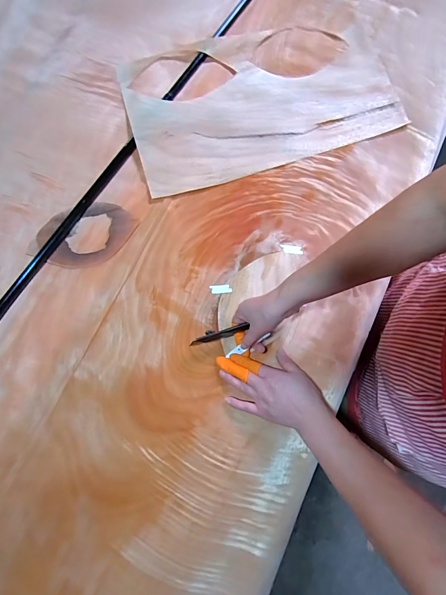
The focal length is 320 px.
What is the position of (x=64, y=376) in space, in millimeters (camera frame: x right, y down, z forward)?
(-248, 124, 493)

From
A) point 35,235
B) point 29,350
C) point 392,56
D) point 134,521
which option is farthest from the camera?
point 392,56

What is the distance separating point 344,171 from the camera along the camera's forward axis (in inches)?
22.54

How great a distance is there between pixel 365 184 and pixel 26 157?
62.2 centimetres

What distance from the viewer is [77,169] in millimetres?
568

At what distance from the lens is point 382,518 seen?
31.3 centimetres

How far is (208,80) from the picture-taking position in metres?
0.610

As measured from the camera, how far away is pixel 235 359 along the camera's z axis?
49.3 centimetres

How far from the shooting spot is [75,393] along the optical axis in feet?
1.614

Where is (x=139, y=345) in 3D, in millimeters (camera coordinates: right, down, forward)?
(-135, 77, 510)

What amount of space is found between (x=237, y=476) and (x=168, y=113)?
630 mm

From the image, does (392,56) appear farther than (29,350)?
Yes

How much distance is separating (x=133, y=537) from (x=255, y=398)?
10.09 inches

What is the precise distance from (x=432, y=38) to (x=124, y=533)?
40.15 inches

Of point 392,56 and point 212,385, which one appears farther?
point 392,56

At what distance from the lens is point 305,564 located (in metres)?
1.058

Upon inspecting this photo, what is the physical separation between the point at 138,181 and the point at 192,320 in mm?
273

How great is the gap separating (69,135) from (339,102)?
0.513 meters

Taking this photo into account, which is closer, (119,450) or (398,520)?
(398,520)

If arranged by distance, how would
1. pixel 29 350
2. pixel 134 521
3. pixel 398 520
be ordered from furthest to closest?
pixel 29 350 → pixel 134 521 → pixel 398 520

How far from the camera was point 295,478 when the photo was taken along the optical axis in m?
0.476

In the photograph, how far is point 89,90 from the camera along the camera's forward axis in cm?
61.8

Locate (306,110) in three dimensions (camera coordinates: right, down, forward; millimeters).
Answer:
(159, -353, 596)
